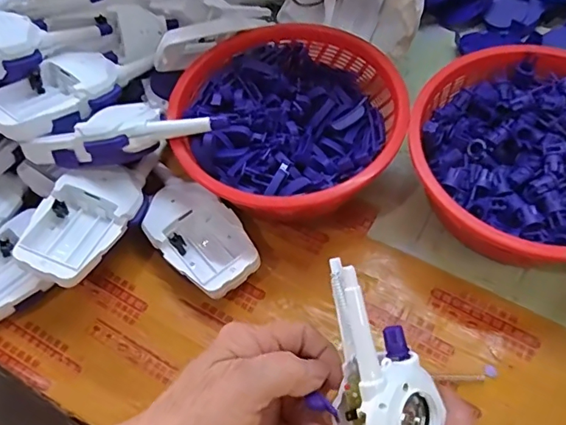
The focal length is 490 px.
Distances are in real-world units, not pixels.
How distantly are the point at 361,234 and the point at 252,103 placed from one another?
141mm

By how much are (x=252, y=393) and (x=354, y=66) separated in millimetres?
292

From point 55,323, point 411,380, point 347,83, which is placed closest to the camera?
point 411,380

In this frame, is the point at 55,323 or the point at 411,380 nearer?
the point at 411,380

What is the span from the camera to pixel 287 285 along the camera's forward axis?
388mm

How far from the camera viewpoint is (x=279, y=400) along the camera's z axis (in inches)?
11.66

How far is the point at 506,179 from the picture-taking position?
35.9cm

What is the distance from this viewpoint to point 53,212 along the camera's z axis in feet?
1.217

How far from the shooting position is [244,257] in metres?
0.365

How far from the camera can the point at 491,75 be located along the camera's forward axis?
0.397 meters

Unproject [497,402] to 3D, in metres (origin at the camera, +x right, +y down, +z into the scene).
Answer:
(0.146, 0.130, 0.332)

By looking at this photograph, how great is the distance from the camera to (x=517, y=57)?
15.30 inches

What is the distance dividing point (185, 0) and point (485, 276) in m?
0.358

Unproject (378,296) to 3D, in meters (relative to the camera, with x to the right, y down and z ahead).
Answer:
(0.074, 0.065, 0.377)

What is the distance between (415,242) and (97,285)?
0.859 ft

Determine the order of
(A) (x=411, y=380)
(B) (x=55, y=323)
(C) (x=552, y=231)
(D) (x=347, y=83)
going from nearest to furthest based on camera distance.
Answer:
(A) (x=411, y=380) → (C) (x=552, y=231) → (B) (x=55, y=323) → (D) (x=347, y=83)

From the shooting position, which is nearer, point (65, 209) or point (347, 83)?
point (65, 209)

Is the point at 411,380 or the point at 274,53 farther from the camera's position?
the point at 274,53

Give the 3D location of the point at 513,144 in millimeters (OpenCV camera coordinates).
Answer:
(179, -53, 378)

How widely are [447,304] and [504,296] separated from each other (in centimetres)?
4.4

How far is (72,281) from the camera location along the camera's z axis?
0.345 m

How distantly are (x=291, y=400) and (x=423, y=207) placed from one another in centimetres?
20.0

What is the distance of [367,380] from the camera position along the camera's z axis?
0.249 meters
